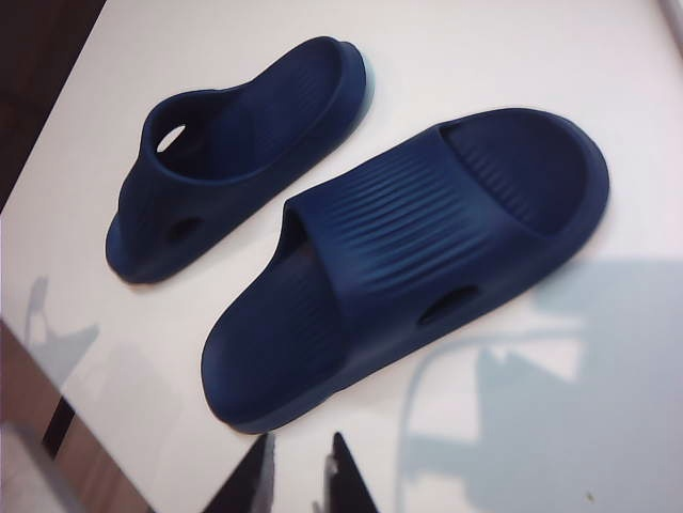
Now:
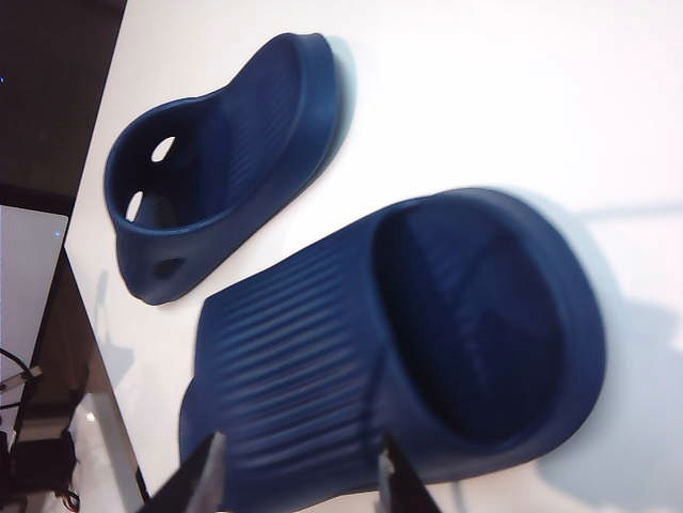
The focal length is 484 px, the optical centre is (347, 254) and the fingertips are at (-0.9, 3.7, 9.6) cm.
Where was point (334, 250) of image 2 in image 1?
[409, 151]
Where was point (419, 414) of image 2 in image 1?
[513, 223]
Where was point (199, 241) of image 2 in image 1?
[227, 198]
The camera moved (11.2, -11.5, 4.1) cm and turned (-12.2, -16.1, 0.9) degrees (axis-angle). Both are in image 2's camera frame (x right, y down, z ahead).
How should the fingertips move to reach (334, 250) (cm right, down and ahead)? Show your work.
Same point in image 1: (409, 151)
Lens distortion: small
Corrected for the turn = (409, 151) rotated by (12.2, 16.1, -0.9) degrees = (565, 19)
Parallax in x = 565 - 334 = 231 px
Pixels from centre = 565 - 347 = 218 px
Depth = (focal length * move right - pixels from centre * move ahead) / parallax = (484 * 11.2 - 218 * 4.1) / 231 = (5420.8 - 893.8) / 231 = 4527 / 231 = 19.6 cm
Right of the camera = (x - centre x) * depth / focal length = (334 - 347) * 19.6 / 484 = -0.5 cm
Down from the camera = (y - centre y) * depth / focal length = (250 - 254) * 19.6 / 484 = -0.2 cm
Offset = (right, down, depth) - fingertips = (-0.5, -0.2, 19.6) - (-0.9, 3.7, 9.6) = (0.4, -3.9, 10.0) cm
Between the fingers? no
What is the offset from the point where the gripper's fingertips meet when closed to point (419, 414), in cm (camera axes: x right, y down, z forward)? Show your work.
Same point in image 1: (513, 223)
Lens distortion: small
Corrected for the turn = (513, 223) rotated by (12.2, 16.1, -0.9) degrees = (697, 98)
Parallax in y = 98 - 414 = -316 px
Pixels from centre = 98 - 254 = -156 px
Depth = (focal length * move down - pixels from centre * move ahead) / parallax = (484 * (-11.5) - (-156) * 4.1) / (-316) = (-5566 - (-639.6)) / (-316) = -4926.4 / (-316) = 15.6 cm
Right of the camera = (x - centre x) * depth / focal length = (419 - 347) * 15.6 / 484 = 2.3 cm
Down from the camera = (y - centre y) * depth / focal length = (414 - 254) * 15.6 / 484 = 5.2 cm
Offset = (right, down, depth) - fingertips = (2.3, 5.2, 15.6) - (-0.9, 3.7, 9.6) = (3.2, 1.5, 6.0) cm
Between the fingers? no
